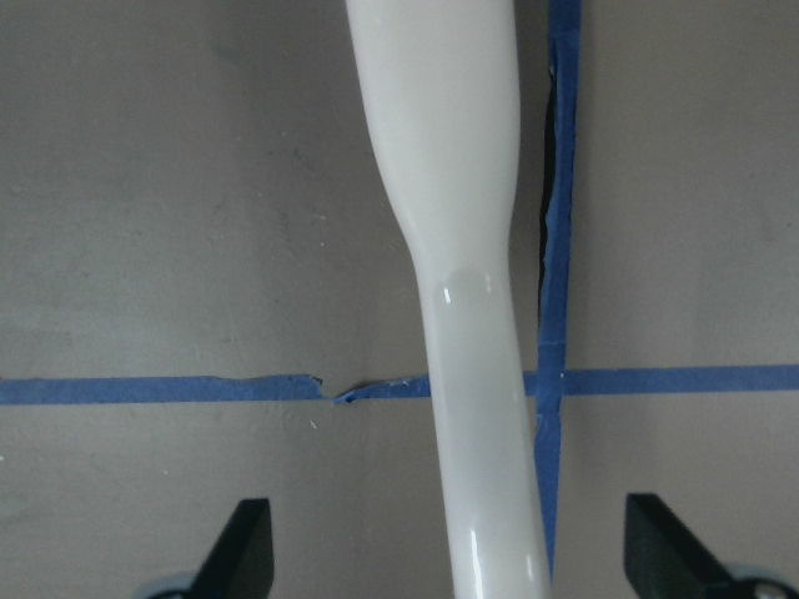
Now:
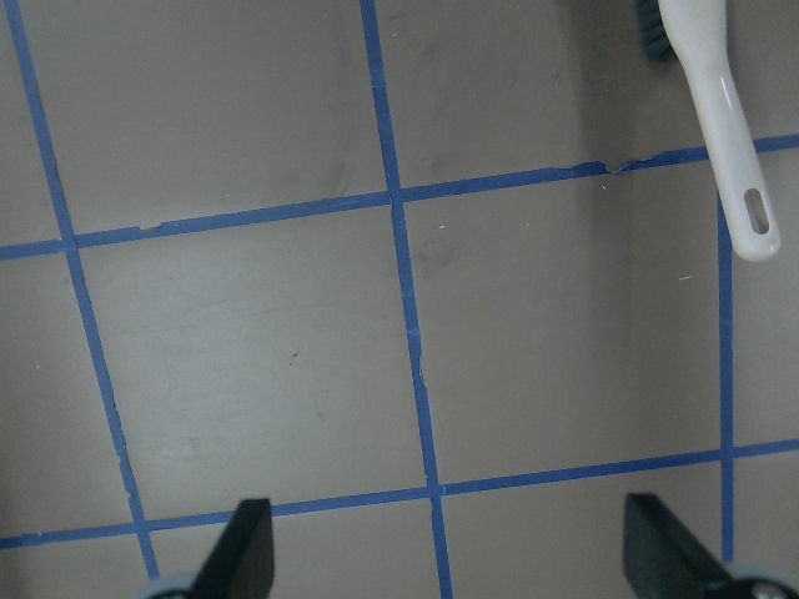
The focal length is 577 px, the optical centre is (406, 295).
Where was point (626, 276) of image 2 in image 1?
[352, 579]
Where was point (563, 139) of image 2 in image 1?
[233, 327]
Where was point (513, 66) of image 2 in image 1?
[128, 176]
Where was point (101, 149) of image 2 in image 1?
out of view
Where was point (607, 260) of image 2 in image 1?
[318, 548]
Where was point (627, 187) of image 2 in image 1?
[358, 429]
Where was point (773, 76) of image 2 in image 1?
[660, 258]
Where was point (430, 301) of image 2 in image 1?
out of view
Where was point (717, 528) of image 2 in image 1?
out of view
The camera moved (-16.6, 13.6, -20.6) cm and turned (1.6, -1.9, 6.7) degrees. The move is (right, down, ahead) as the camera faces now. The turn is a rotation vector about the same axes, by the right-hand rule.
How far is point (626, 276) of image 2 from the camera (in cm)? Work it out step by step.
Same point in image 1: (352, 579)
Lens distortion: small
With the camera's turn undone = (352, 579) rotated by (-1.6, 1.9, -6.7) degrees = (405, 602)
Shift in y = 602 - 276 = 326 px
Pixels from centre = 602 - 295 = 307 px
Depth = (focal length · move down - pixels from centre · move ahead) / shift = (577 · 13.6 - 307 · (-20.6)) / 326 = (7847.2 - (-6324.2)) / 326 = 14171.4 / 326 = 43.5 cm
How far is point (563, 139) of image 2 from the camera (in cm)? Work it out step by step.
Same point in image 1: (233, 327)
Lens distortion: small
With the camera's turn undone = (233, 327) rotated by (-1.6, 1.9, -6.7) degrees = (259, 362)
Shift in x = 259 - 563 = -304 px
Pixels from centre = 259 - 406 = -147 px
Depth = (focal length · move right - pixels from centre · move ahead) / shift = (577 · (-16.6) - (-147) · (-20.6)) / (-304) = (-9578.2 - 3028.2) / (-304) = -12606.4 / (-304) = 41.5 cm
